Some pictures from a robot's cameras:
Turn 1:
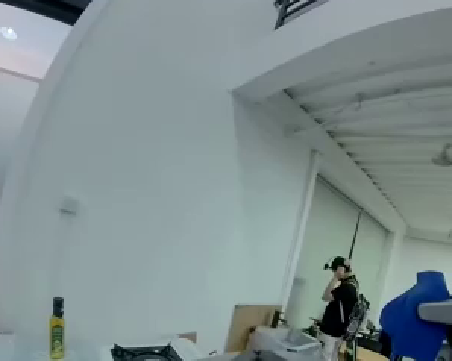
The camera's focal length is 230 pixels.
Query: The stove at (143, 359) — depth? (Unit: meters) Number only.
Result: 0.54
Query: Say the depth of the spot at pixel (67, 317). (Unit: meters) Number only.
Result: 1.05
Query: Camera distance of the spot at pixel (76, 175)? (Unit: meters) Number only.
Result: 1.22
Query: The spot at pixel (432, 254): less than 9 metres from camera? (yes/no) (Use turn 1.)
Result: Yes.
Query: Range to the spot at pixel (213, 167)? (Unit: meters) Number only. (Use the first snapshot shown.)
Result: 1.72
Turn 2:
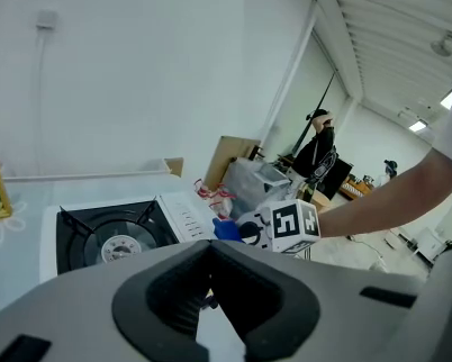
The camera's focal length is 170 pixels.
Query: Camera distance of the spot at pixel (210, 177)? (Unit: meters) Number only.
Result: 1.72
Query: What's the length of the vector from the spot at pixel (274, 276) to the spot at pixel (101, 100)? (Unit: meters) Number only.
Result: 1.04
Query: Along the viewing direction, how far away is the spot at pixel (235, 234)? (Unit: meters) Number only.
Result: 0.36
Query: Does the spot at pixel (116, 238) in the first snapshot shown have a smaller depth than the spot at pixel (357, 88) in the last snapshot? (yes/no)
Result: Yes.
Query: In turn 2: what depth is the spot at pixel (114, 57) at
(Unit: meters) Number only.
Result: 0.61
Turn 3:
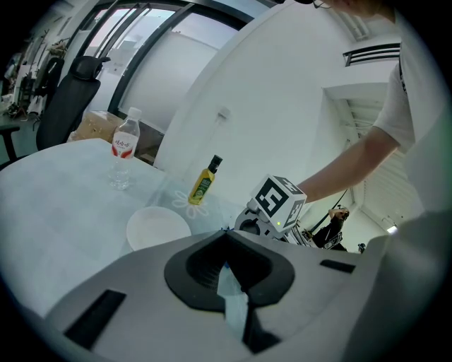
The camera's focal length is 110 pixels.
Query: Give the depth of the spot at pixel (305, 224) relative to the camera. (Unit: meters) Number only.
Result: 2.14
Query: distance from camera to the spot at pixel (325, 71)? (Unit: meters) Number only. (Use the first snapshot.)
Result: 1.38
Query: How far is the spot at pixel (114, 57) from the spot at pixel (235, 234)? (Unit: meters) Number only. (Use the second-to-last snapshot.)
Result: 0.97
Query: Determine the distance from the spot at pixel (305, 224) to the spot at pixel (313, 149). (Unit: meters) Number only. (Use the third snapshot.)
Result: 2.00
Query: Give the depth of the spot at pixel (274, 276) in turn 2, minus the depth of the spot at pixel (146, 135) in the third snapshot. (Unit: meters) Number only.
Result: -1.11
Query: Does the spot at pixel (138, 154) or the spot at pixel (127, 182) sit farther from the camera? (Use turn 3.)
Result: spot at pixel (138, 154)
